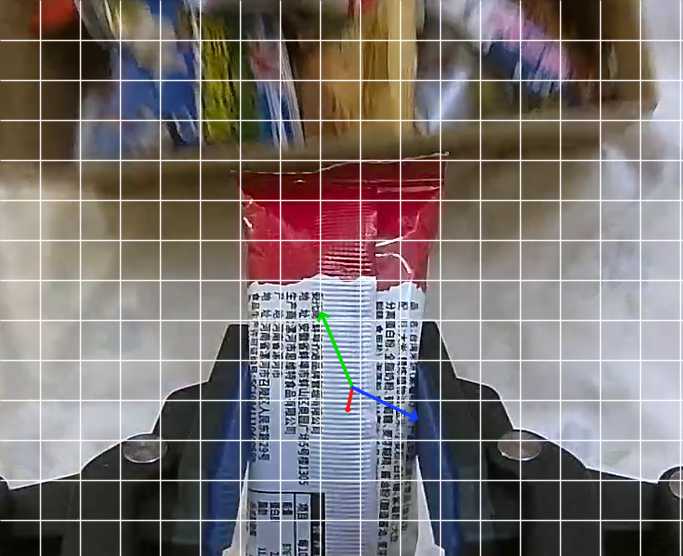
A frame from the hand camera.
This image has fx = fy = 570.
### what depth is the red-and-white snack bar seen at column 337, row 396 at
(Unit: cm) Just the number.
10.5

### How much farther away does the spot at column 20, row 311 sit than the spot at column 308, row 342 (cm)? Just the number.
19.6

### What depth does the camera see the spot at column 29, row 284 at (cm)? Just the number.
30.6

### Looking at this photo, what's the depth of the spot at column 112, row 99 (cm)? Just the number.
25.7

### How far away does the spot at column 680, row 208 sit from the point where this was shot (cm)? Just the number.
22.1

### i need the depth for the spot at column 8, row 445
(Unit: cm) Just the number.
27.4

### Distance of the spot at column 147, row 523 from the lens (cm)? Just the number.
7.1

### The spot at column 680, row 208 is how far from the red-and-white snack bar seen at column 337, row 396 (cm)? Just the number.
19.6

